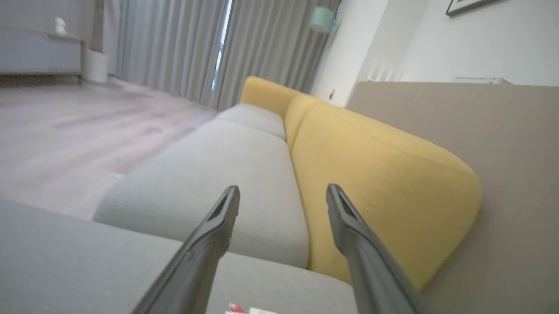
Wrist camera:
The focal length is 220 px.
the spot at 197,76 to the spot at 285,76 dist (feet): 4.4
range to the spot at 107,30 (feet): 9.2
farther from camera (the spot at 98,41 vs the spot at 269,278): spot at 98,41
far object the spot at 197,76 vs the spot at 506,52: spot at 197,76
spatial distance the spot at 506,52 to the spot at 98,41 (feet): 12.0
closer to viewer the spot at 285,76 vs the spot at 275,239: spot at 275,239
